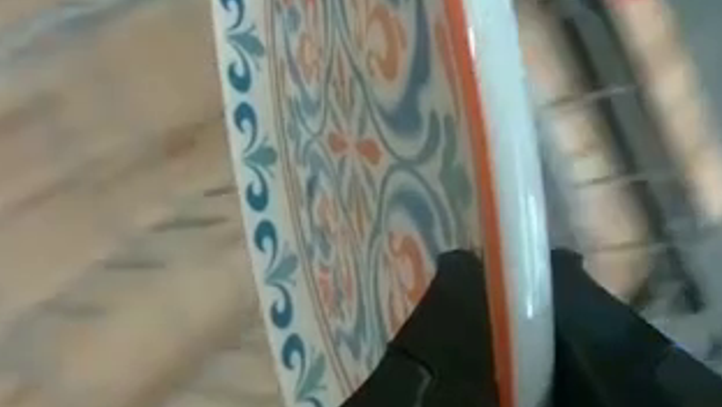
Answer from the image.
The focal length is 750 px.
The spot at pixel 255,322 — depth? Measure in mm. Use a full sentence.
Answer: From the viewpoint of this photo, the spot at pixel 255,322 is 484 mm away.
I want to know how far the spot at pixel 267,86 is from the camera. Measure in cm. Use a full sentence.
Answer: From the viewpoint of this photo, the spot at pixel 267,86 is 18.7 cm away.
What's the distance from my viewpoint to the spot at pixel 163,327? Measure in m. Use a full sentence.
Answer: The spot at pixel 163,327 is at a depth of 0.451 m.
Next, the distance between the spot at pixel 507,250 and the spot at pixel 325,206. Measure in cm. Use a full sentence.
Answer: The direct distance between the spot at pixel 507,250 and the spot at pixel 325,206 works out to 10.4 cm.
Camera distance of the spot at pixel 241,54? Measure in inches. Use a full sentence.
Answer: The depth of the spot at pixel 241,54 is 7.6 in.
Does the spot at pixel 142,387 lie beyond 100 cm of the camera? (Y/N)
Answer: N
